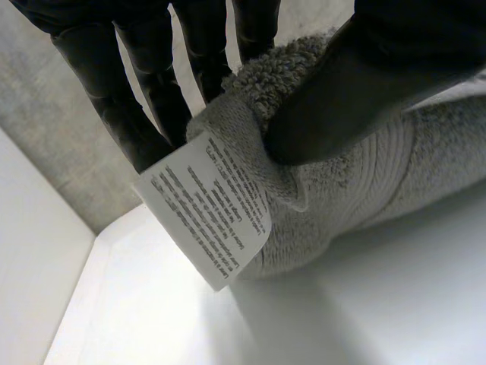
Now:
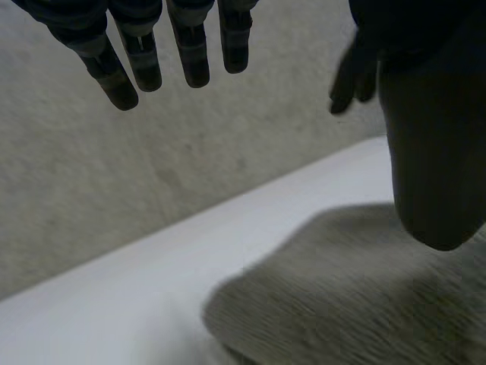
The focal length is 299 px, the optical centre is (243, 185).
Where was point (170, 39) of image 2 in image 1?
out of view
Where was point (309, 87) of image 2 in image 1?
out of view
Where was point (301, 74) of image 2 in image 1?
out of view
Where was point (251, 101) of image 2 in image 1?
out of view
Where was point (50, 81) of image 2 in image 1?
out of view
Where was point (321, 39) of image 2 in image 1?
out of view
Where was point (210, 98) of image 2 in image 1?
out of view
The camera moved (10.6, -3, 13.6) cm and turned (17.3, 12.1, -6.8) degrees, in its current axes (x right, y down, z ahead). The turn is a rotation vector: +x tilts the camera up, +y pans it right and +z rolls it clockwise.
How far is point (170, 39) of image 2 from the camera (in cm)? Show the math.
Match in image 1: out of view, so can't triangulate
Depth by eye ≈ 65.0 cm
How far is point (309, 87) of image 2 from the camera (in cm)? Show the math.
Match in image 1: out of view, so can't triangulate
Depth by eye ≈ 82.5 cm
